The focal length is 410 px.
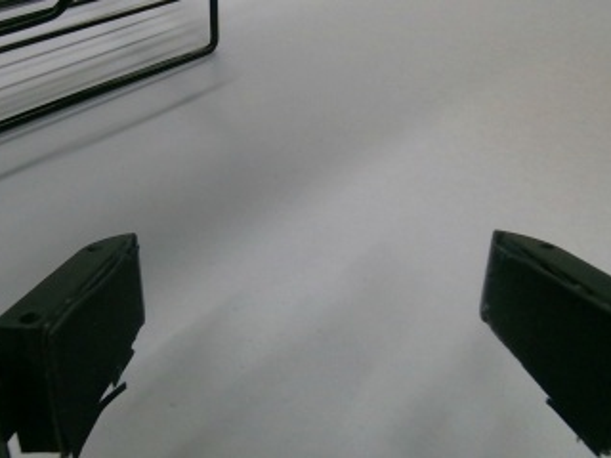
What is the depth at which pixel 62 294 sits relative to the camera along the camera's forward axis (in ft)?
0.21

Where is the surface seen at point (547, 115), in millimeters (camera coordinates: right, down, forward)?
(112, -53, 203)

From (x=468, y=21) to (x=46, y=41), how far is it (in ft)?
0.78

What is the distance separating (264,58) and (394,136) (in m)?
0.08

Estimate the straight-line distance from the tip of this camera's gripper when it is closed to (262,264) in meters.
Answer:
0.03

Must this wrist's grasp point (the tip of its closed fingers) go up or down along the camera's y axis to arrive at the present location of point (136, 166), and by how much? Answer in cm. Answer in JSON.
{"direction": "up", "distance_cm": 3.1}

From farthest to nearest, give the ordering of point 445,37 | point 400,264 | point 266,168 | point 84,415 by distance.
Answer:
point 445,37 > point 266,168 > point 400,264 > point 84,415

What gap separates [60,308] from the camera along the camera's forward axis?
6.0 cm

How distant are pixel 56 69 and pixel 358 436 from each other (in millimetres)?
204

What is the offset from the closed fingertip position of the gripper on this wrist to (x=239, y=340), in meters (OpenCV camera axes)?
(-0.020, 0.026, 0.007)

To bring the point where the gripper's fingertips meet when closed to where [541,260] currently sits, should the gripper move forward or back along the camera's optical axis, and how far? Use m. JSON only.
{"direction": "back", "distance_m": 0.031}

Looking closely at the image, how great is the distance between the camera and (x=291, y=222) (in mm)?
149

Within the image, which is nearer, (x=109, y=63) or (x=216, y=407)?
(x=216, y=407)

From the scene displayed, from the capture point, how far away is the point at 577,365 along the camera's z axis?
0.244 feet

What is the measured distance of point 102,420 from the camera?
102 mm

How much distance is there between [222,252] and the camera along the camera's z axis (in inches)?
5.42

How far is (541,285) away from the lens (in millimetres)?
80

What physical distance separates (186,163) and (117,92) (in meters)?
0.06

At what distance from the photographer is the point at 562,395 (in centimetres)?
7.8

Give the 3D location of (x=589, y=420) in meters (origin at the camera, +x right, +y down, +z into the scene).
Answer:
(0.047, 0.032, 0.073)

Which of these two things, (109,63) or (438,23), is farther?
(438,23)

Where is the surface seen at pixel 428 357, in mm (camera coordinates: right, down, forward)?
(35, 38, 124)

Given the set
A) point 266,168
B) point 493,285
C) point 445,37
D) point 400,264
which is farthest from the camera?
point 445,37

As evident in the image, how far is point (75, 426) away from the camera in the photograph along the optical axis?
63 millimetres

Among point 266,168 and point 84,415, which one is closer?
point 84,415

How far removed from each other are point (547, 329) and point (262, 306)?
7.5 centimetres

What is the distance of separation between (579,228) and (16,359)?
0.585 ft
